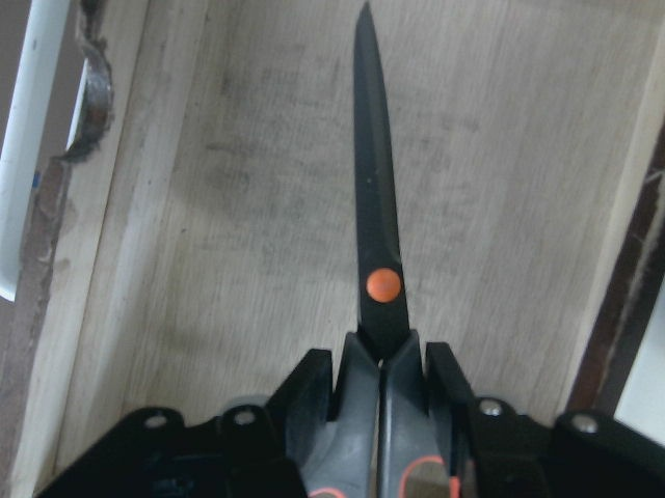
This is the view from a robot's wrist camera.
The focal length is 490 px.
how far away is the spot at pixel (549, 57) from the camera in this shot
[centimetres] 22.5 centimetres
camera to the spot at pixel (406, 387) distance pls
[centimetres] 14.7 centimetres
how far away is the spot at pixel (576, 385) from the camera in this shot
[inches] 6.4 inches
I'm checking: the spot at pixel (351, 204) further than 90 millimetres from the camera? yes
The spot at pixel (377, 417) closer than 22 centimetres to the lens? yes
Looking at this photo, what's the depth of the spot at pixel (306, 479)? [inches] 3.2 inches
